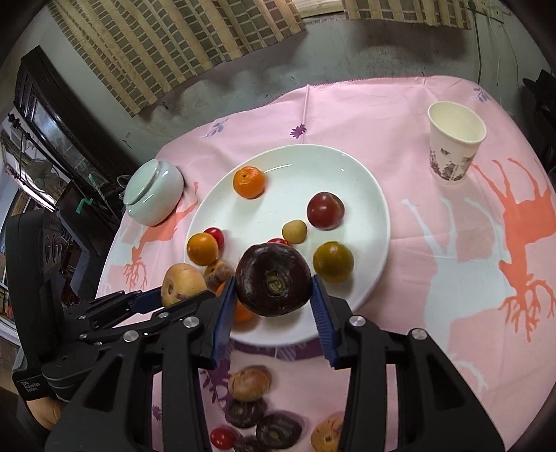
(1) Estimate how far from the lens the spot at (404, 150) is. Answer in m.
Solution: ~0.240 meters
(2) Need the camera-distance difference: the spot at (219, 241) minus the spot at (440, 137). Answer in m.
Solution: ~0.117 meters
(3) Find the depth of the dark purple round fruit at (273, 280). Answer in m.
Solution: ~0.111 meters
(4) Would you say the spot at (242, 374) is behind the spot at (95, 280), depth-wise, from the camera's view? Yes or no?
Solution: No
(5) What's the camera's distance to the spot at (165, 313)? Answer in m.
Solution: ~0.116 meters
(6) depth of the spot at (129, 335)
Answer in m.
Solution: ~0.060 meters
